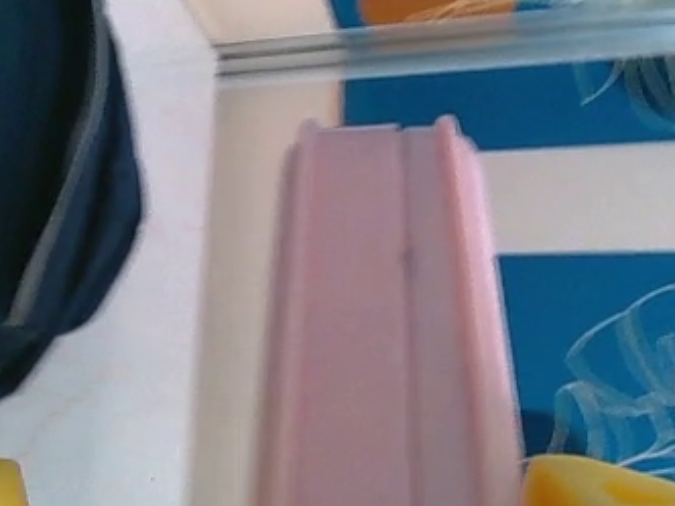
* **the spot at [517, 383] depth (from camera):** 0.786 m
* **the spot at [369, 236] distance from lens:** 0.107 m
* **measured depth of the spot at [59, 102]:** 0.363 m
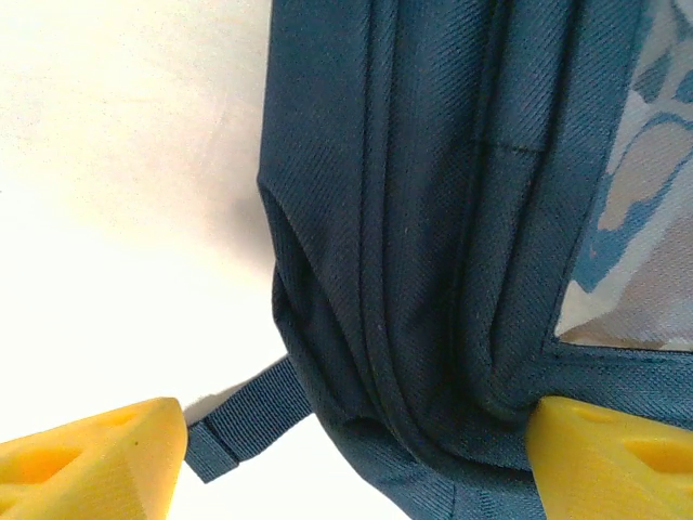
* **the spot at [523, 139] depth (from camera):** 0.082 m
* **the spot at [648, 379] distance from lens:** 0.096 m
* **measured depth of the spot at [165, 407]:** 0.087 m
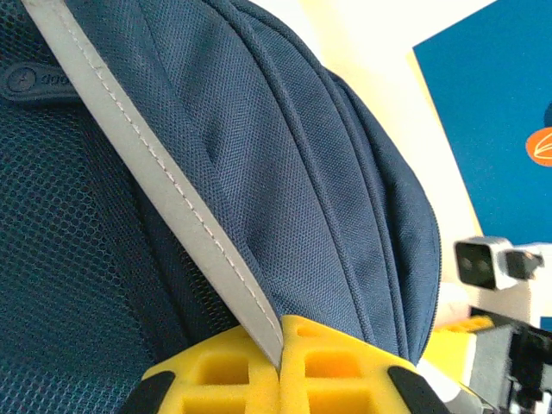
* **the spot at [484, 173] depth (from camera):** 0.577 m
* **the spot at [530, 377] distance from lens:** 0.242 m
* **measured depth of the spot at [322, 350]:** 0.071 m
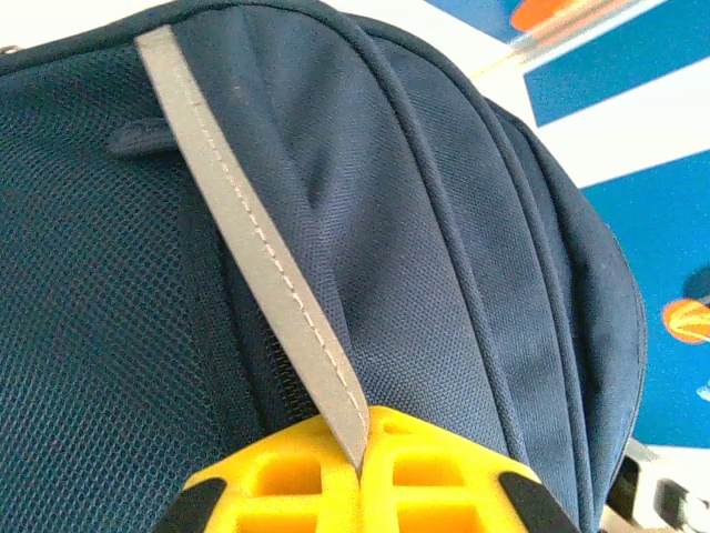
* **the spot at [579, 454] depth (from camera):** 0.129 m
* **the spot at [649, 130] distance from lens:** 0.616 m
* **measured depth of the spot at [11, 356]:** 0.085 m
